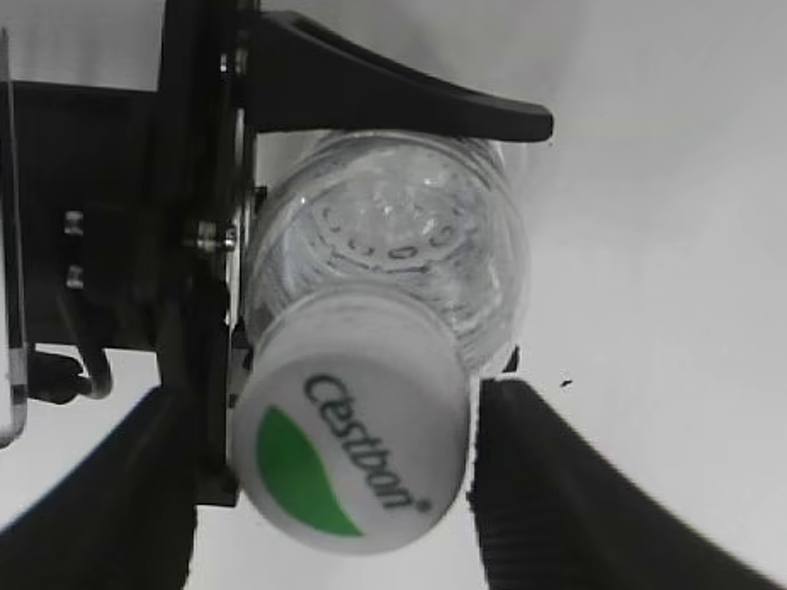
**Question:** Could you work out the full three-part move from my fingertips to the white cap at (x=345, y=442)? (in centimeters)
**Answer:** Right by 0.1cm, up by 1.0cm and back by 1.3cm

